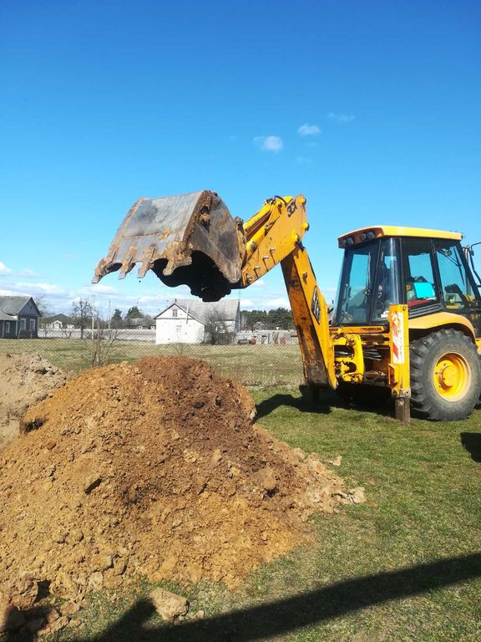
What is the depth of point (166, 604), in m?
2.88
